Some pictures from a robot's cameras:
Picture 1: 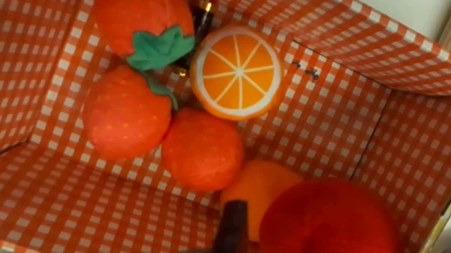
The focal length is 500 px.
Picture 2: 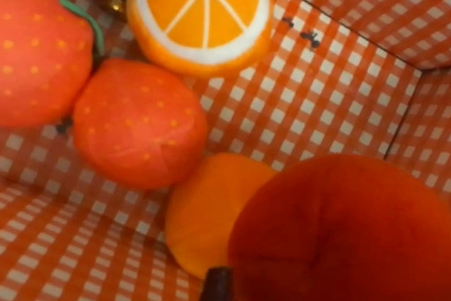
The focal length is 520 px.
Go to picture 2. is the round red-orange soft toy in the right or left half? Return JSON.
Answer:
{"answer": "left"}
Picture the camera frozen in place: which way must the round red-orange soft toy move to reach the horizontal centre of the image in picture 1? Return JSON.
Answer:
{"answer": "left"}
